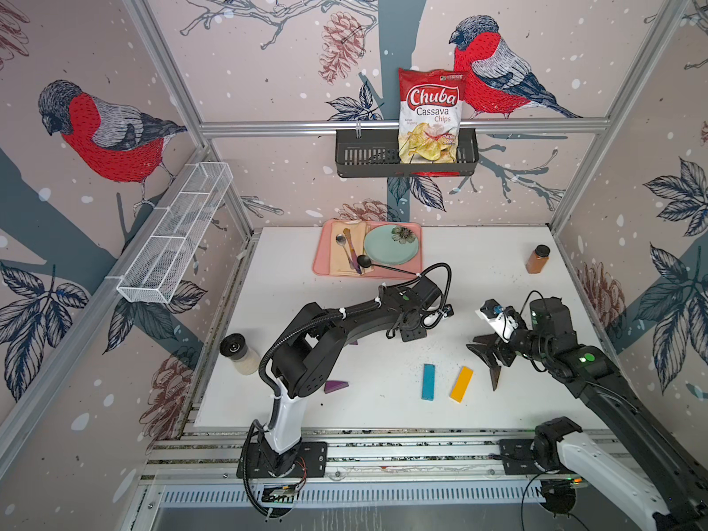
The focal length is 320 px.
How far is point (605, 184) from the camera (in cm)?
98.8
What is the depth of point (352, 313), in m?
0.572
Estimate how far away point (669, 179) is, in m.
0.767
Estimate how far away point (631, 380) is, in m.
0.907
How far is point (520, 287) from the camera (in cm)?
106.3
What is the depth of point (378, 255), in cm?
111.2
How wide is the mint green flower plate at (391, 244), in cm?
19.9
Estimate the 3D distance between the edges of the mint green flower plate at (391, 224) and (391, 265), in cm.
17.9
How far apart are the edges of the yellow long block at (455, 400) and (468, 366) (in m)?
0.096
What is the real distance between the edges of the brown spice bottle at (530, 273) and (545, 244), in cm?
11.0
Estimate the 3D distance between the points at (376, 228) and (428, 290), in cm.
51.3
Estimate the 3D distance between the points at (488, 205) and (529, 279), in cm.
31.1
